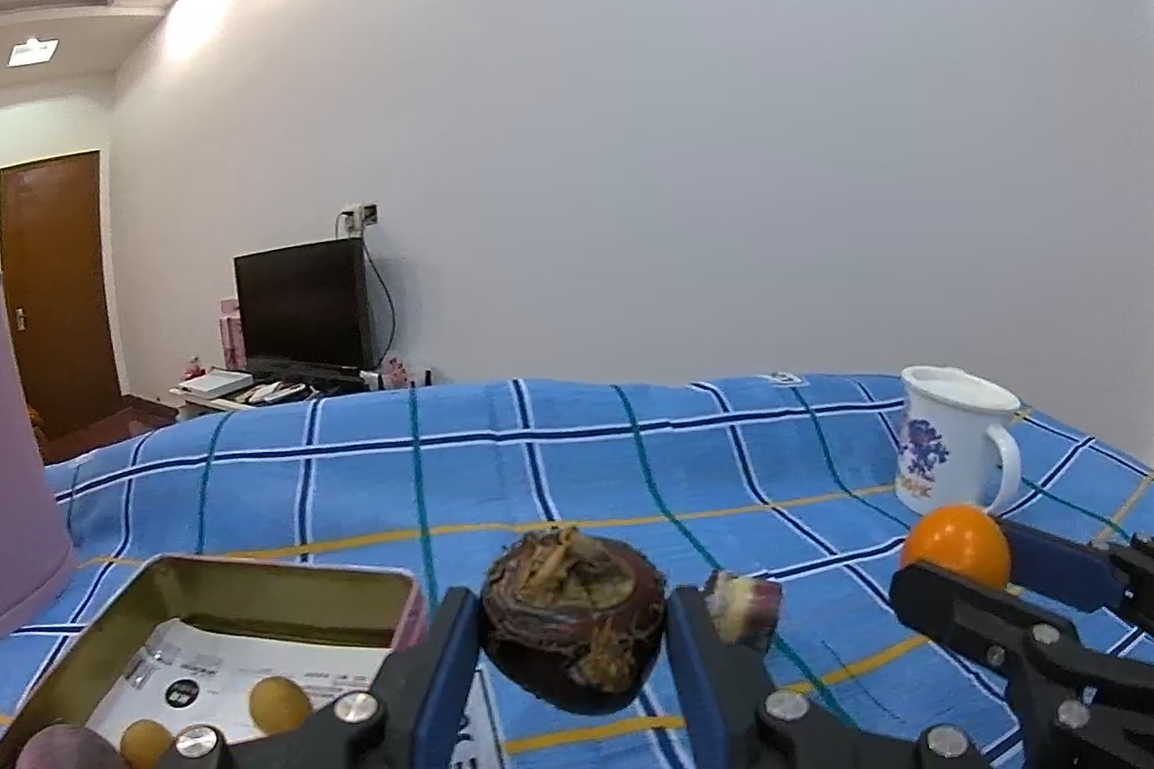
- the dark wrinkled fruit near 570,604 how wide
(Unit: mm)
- Approximately 39 mm.
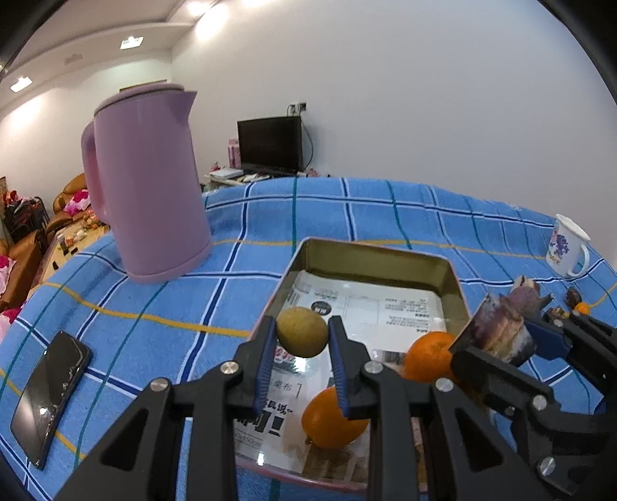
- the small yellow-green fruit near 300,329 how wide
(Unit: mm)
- Approximately 24 mm.
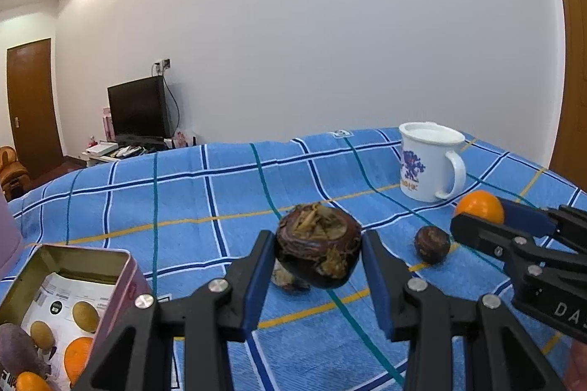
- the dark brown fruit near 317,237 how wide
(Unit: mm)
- Approximately 39 mm.
